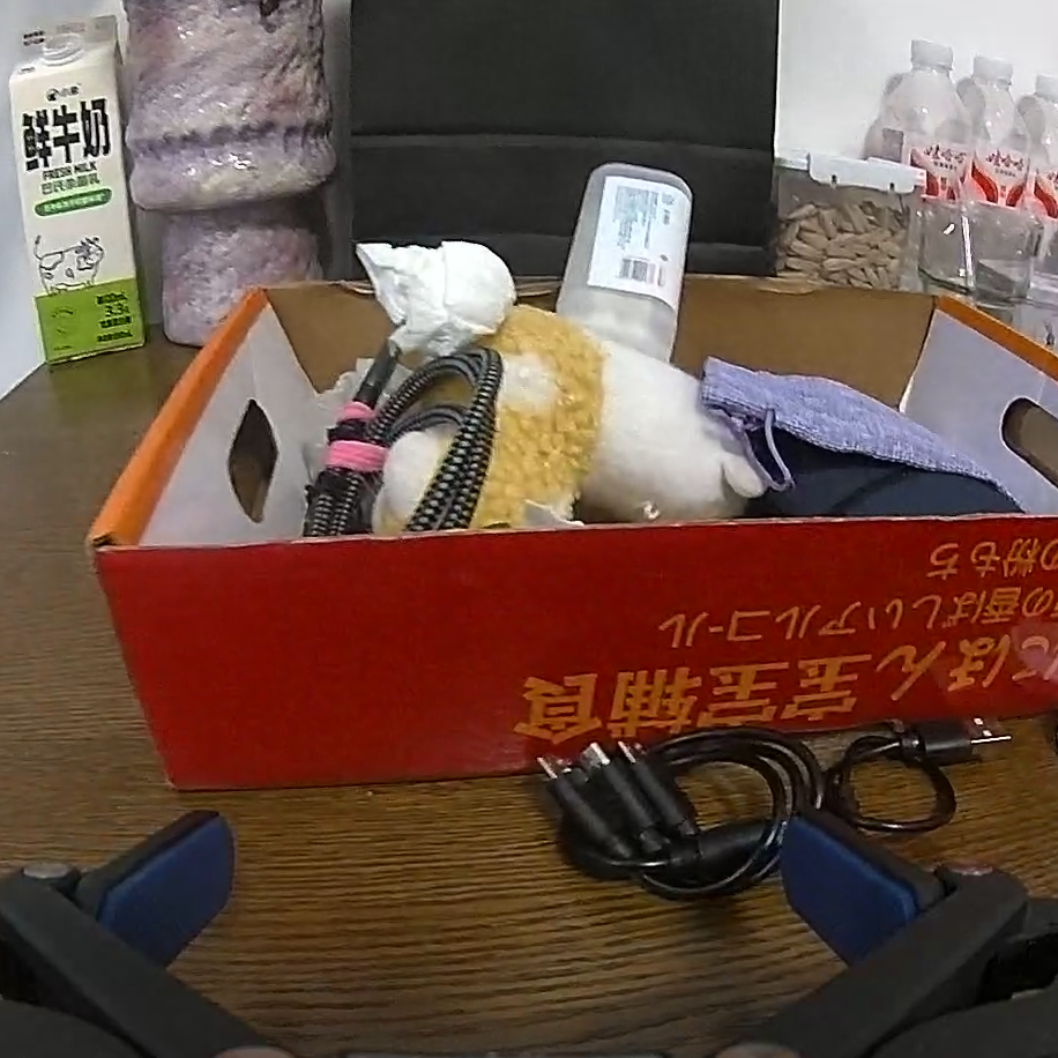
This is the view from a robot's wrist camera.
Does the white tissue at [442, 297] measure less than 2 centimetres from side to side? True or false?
False.
